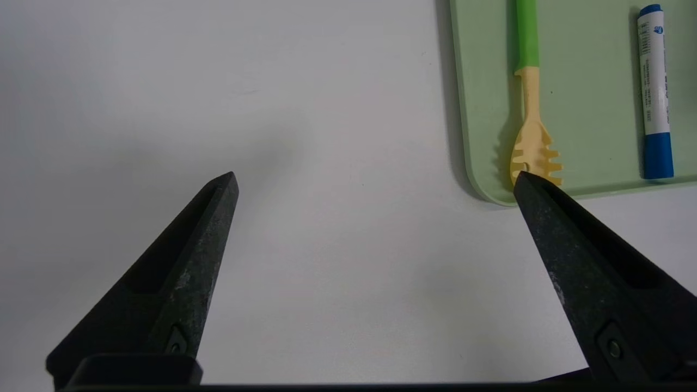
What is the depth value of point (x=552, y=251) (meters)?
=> The camera is 0.096 m from point (x=552, y=251).
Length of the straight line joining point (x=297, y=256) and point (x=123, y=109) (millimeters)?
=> Close to 141 mm.
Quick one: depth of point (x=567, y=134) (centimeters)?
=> I'd say 28.3 cm.
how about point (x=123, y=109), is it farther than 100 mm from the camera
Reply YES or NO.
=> YES
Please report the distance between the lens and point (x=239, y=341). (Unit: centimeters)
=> Roughly 22.7 cm from the viewpoint.
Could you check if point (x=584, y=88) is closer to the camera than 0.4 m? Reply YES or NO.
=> YES
